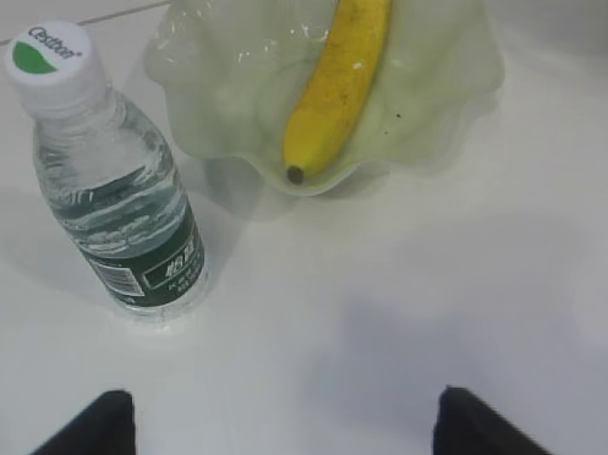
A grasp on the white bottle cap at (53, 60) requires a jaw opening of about 1.2 inches.
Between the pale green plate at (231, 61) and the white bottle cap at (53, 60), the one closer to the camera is the white bottle cap.
